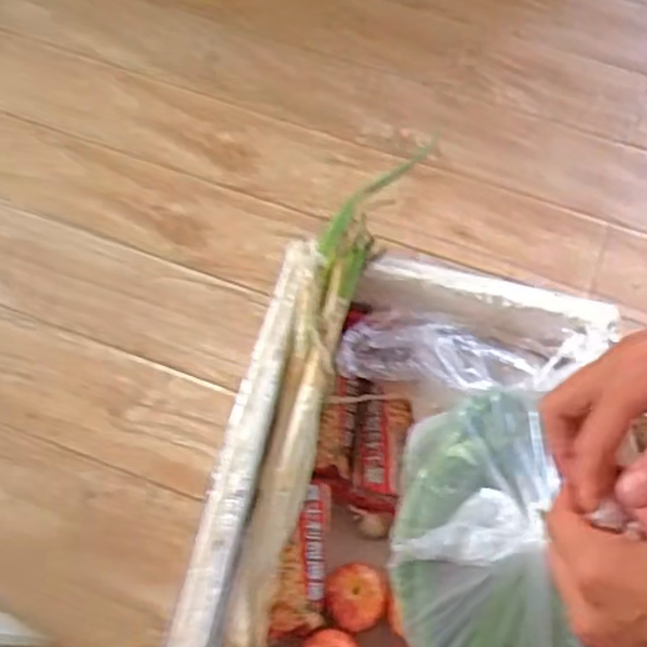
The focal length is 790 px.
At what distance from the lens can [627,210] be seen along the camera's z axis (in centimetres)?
116.1

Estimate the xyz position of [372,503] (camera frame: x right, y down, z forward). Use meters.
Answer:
(0.054, 0.199, 0.868)

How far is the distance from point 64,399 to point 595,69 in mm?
958

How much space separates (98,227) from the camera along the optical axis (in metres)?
1.14

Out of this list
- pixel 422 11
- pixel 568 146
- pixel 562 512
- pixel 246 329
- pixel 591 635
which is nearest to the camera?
pixel 591 635

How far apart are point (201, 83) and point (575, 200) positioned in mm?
608

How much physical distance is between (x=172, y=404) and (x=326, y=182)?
41.0 centimetres

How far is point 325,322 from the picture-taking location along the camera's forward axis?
2.652ft

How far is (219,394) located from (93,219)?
327 millimetres

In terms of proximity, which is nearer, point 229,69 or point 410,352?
point 410,352

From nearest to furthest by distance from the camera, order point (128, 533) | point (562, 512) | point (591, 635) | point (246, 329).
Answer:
point (591, 635), point (562, 512), point (128, 533), point (246, 329)

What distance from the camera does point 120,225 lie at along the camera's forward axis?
1141mm

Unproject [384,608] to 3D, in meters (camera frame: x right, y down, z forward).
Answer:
(0.062, 0.292, 0.805)

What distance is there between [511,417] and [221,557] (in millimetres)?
318

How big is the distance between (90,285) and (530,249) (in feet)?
2.06

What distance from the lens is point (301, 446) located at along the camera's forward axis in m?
0.78

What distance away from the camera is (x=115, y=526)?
968 millimetres

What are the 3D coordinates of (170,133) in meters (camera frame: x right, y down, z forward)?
(-0.237, -0.294, 1.228)

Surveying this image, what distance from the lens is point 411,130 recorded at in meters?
1.24

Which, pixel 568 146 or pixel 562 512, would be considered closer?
pixel 562 512

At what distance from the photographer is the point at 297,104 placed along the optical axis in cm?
125.9

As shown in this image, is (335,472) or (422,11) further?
(422,11)

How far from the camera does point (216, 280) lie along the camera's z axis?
1118mm
